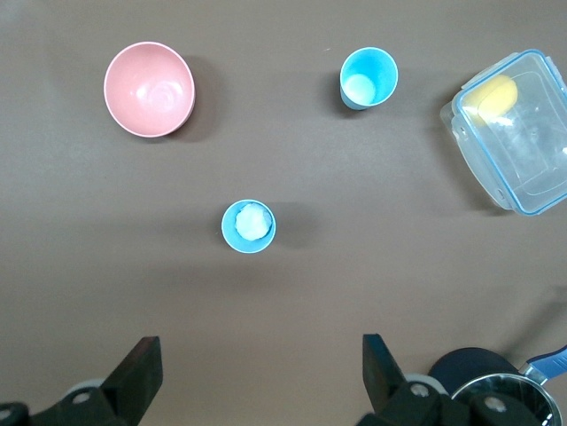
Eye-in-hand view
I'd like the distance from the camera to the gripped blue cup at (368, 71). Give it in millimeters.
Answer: Roughly 514 millimetres.
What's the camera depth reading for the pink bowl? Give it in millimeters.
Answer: It's 529 millimetres away.
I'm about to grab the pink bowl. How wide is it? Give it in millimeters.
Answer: About 130 millimetres, judging by the image.
